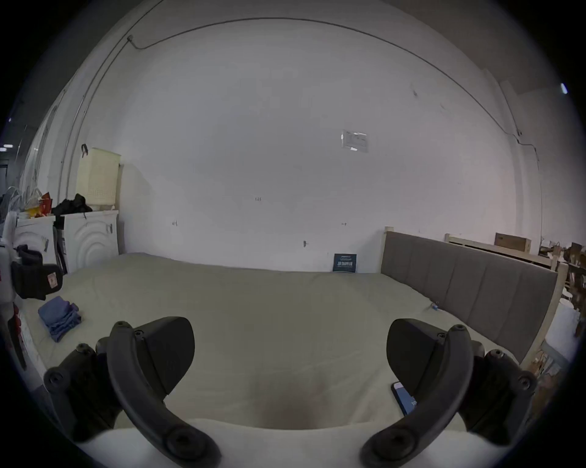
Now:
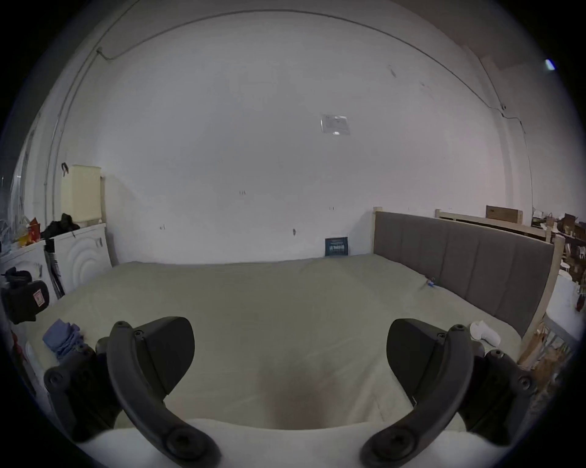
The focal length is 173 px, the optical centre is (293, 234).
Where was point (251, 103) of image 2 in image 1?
[274, 111]
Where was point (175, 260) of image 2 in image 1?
[182, 257]
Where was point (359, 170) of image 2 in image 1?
[373, 189]
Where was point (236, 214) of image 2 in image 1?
[249, 220]
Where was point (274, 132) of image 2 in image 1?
[294, 143]
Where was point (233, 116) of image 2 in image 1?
[255, 122]
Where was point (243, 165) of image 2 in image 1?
[261, 172]
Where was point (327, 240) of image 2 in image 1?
[336, 256]
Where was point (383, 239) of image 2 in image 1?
[391, 259]
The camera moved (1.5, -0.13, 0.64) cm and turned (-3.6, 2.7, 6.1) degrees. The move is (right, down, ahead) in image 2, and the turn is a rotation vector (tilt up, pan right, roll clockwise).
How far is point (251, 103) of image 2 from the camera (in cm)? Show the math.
Same point in image 1: (274, 111)
Lens distortion: too large to triangulate
Estimated depth ≈ 97.4 cm
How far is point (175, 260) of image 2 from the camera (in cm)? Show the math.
Same point in image 1: (182, 257)
Lens distortion: too large to triangulate
Estimated depth ≈ 109.1 cm
